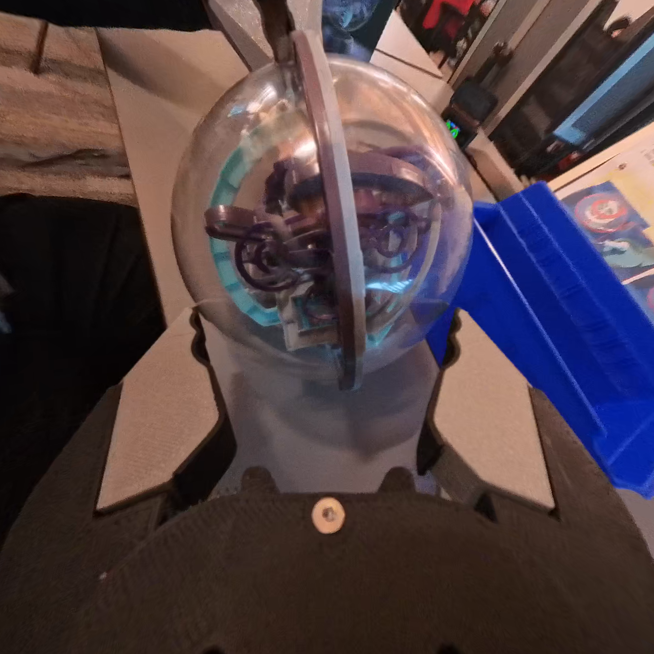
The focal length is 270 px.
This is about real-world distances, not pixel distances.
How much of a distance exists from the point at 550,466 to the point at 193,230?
0.436 ft

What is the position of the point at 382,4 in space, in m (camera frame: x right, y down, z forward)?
(0.089, -0.525, 0.446)

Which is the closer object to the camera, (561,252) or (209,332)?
(209,332)

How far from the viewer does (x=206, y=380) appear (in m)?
0.084

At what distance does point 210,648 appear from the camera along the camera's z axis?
0.120 feet

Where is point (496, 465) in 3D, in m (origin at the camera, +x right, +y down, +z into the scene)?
(0.038, 0.031, 0.062)

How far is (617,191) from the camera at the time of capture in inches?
13.06

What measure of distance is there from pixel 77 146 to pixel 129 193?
0.852ft

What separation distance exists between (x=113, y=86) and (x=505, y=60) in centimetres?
87.5

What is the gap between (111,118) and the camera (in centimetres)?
115.8

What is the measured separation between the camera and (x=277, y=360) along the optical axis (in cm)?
11.8

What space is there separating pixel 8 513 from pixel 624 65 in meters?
1.020

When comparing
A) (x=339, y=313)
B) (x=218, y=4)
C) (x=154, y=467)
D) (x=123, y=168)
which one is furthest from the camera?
(x=123, y=168)

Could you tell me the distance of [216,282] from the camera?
0.355 ft

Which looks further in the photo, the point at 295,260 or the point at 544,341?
the point at 544,341

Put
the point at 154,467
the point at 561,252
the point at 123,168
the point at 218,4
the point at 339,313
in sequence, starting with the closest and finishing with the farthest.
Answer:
the point at 154,467 → the point at 339,313 → the point at 218,4 → the point at 561,252 → the point at 123,168

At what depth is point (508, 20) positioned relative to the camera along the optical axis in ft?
2.222

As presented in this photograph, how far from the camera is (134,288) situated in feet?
1.201

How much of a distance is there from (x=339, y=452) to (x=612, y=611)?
16.4 cm

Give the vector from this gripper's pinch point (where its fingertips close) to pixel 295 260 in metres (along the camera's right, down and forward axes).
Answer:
(-0.010, -0.009, -0.059)

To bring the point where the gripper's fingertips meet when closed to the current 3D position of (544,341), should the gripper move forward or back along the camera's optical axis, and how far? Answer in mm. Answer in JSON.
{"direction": "forward", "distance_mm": 30}

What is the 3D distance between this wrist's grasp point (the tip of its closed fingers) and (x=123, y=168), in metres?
1.370

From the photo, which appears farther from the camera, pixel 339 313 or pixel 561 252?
pixel 561 252

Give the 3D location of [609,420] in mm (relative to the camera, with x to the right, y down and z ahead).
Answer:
(277, 91, 269)

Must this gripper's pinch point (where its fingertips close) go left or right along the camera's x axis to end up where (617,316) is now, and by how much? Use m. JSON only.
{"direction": "right", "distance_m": 0.316}

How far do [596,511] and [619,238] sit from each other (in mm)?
427

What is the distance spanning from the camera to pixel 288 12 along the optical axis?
14.7cm
